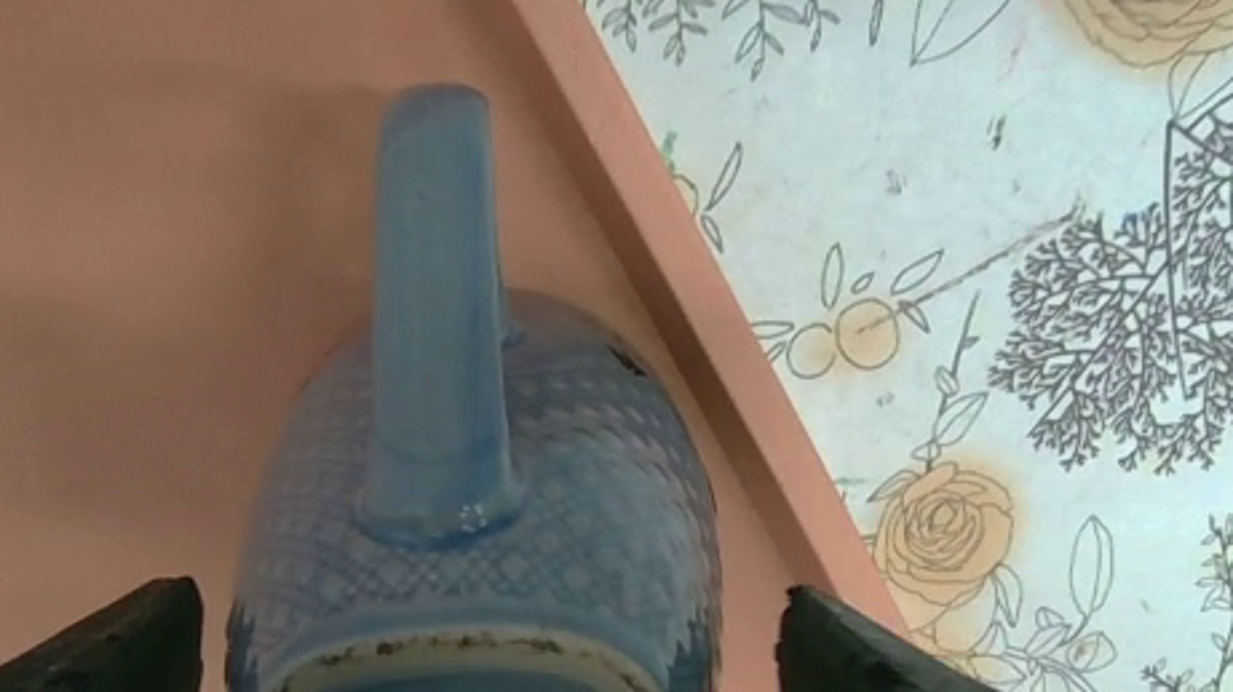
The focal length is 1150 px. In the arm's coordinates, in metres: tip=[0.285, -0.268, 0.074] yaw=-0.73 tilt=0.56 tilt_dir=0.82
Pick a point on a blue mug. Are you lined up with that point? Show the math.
Blue mug: pixel (474, 621)
Spot straight below the gripper: (483, 603)
Gap right in the image ≈ 0.000 m
Gap up in the image ≈ 0.018 m
Image right, in the arm's axes = (cos(yaw), sin(yaw)) = (cos(-0.73), sin(-0.73)) = (0.745, -0.667)
Image up, in the arm's axes = (-sin(yaw), cos(yaw)) = (0.667, 0.745)
Move = gap right × image right + gap up × image up = 0.000 × (0.745, -0.667) + 0.018 × (0.667, 0.745) = (0.012, 0.013) m
Target = tip + move = (0.285, -0.268) + (0.012, 0.013) = (0.297, -0.255) m
Length of the move = √(0.012² + 0.013²) = 0.018 m
Lined up (within 0.02 m)? 0.018 < 0.02, so yes
